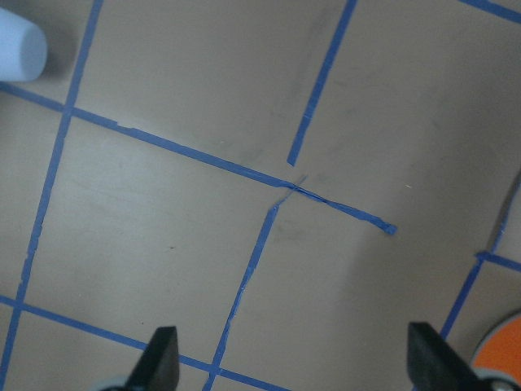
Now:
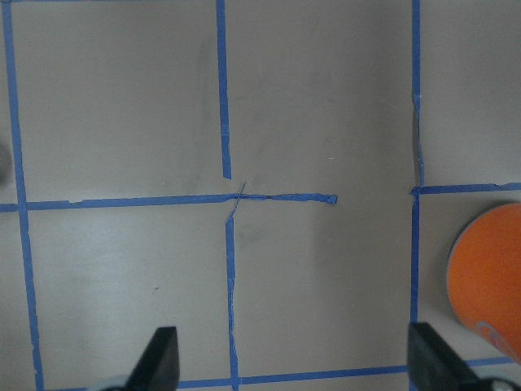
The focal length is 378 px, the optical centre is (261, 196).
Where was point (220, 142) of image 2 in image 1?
[298, 123]
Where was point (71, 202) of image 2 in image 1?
[119, 125]
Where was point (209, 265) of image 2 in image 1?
[235, 245]
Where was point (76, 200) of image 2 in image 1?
[125, 125]
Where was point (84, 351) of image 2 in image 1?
[76, 280]
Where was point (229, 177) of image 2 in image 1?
[292, 163]
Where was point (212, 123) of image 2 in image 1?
[298, 99]
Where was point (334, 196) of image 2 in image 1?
[394, 227]
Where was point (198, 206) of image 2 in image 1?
[248, 181]
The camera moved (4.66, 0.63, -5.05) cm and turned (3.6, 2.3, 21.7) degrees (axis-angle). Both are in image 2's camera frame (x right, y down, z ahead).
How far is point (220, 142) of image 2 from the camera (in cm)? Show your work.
Match in image 1: (298, 123)
Lens distortion: small
With the camera's turn undone = (298, 123) rotated by (-3.6, -2.3, -21.7) degrees = (258, 141)
Parallax in x = 258 - 220 = 38 px
Pixels from centre = 258 - 261 = -3 px
Depth = (focal length × move right - pixels from centre × move ahead) / parallax = (378 × 4.66 - (-3) × (-5.05)) / 38 = (1761.48 - 15.15) / 38 = 1746.33 / 38 = 46.0 cm
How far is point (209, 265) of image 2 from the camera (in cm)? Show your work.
Match in image 1: (235, 245)
Lens distortion: small
With the camera's turn undone = (235, 245) rotated by (-3.6, -2.3, -21.7) degrees = (244, 278)
Parallax in x = 244 - 209 = 35 px
Pixels from centre = 244 - 261 = -17 px
Depth = (focal length × move right - pixels from centre × move ahead) / parallax = (378 × 4.66 - (-17) × (-5.05)) / 35 = (1761.48 - 85.85) / 35 = 1675.63 / 35 = 47.9 cm
